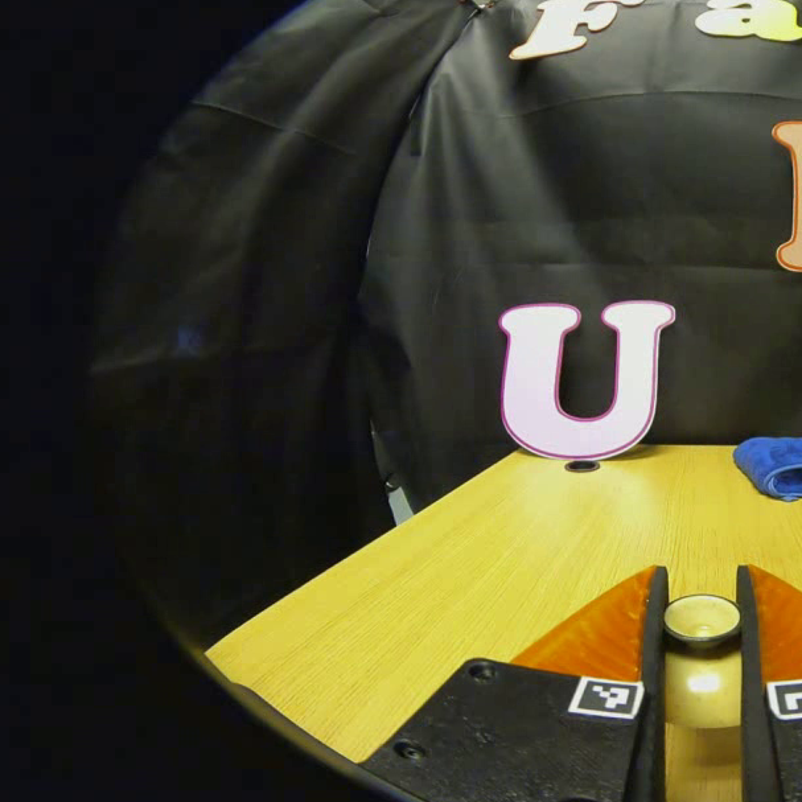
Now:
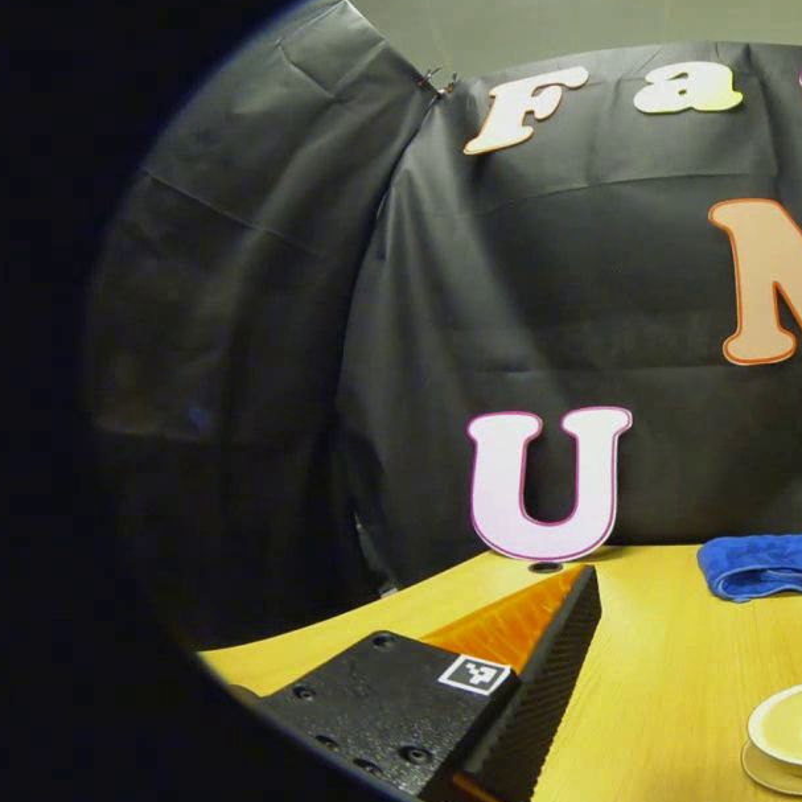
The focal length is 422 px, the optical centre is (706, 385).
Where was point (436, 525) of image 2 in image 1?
[461, 425]
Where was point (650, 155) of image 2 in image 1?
[712, 71]
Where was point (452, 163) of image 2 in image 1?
[495, 67]
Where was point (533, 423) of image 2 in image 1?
[571, 315]
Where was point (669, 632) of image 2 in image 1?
[732, 520]
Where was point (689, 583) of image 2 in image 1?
[732, 482]
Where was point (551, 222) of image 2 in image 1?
[606, 122]
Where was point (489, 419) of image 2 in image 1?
[524, 311]
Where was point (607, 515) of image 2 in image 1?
[646, 412]
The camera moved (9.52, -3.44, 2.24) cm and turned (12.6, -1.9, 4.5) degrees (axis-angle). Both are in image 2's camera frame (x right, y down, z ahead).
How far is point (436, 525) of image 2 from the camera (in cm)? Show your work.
Match in image 1: (461, 425)
Lens distortion: too large to triangulate
Depth by eye ≈ 65.0 cm
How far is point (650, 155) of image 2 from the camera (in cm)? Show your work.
Match in image 1: (712, 71)
Lens distortion: too large to triangulate
Depth by eye ≈ 72.1 cm
